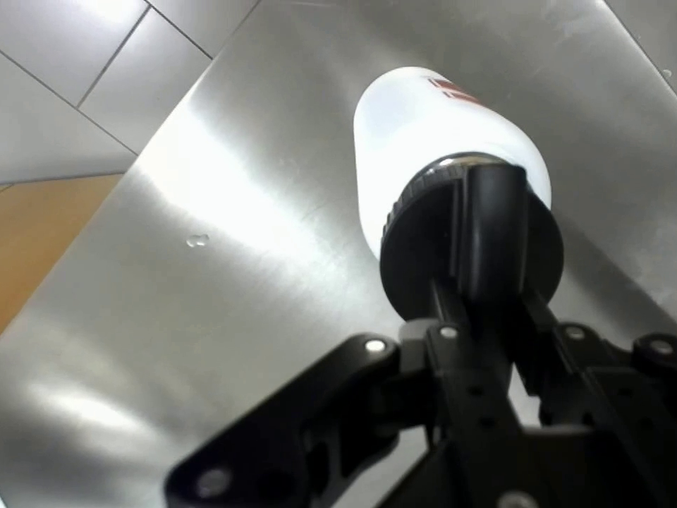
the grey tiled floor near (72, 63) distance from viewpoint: 128.1 cm.
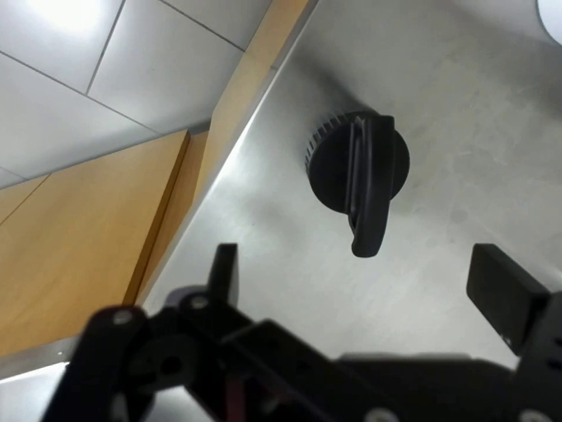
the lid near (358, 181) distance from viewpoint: 26.4 cm.
